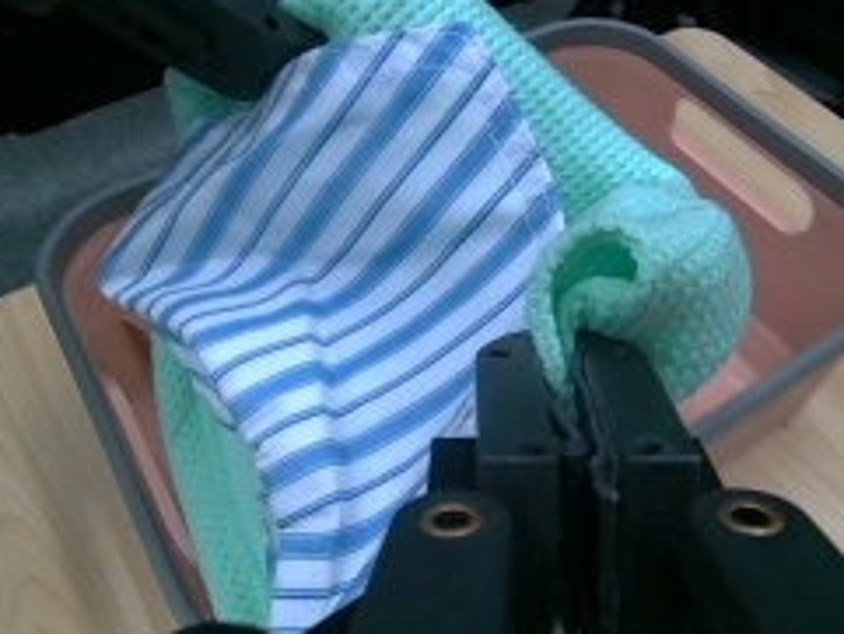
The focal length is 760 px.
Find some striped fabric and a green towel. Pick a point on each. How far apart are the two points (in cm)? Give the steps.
Striped fabric: pixel (341, 229), depth ~ 13.4 cm
Green towel: pixel (639, 278), depth ~ 11.2 cm
Difference across the image ~ 4.9 cm
Depth difference = 13.4 - 11.2 = 2.2 cm
Straight-line distance = sqrt(difference across the image**2 + depth difference**2) = sqrt(4.9**2 + 2.2**2) = 5.4 cm
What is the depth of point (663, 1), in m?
1.424
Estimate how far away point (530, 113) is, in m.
0.147
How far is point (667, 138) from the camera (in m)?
0.355
